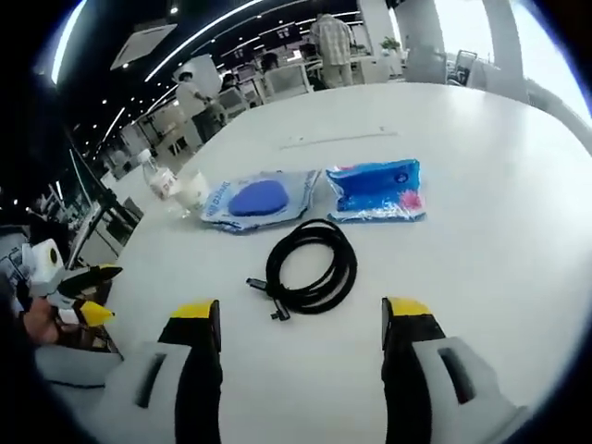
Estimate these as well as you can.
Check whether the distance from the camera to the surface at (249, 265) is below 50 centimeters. Yes.
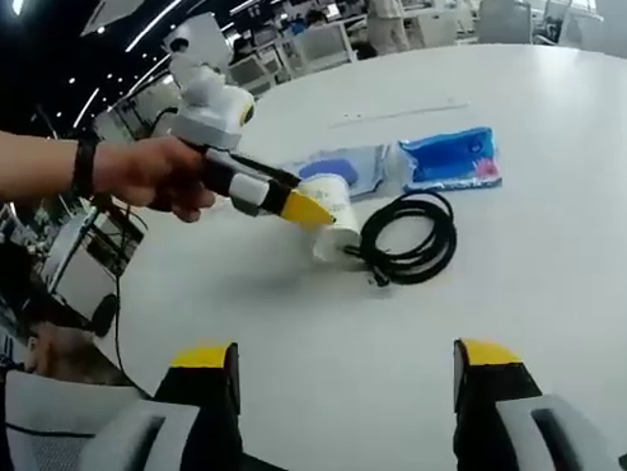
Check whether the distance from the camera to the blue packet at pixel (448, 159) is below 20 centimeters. No.
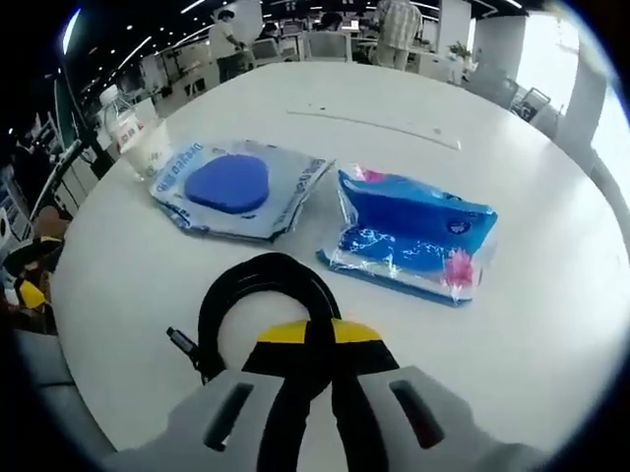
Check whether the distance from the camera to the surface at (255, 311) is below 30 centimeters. Yes.
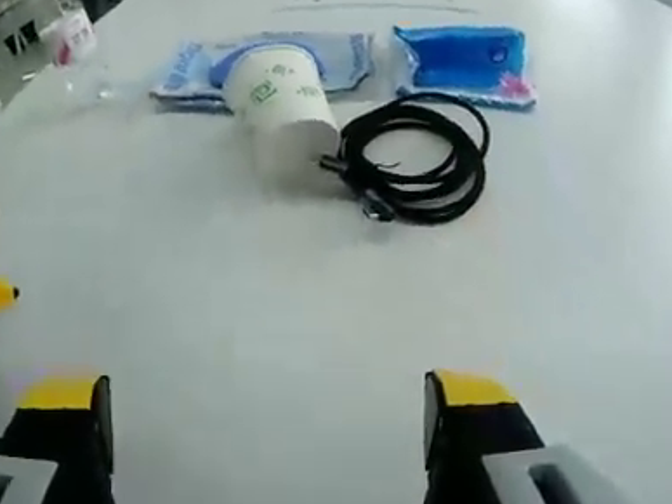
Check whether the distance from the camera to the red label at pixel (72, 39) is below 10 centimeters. No.
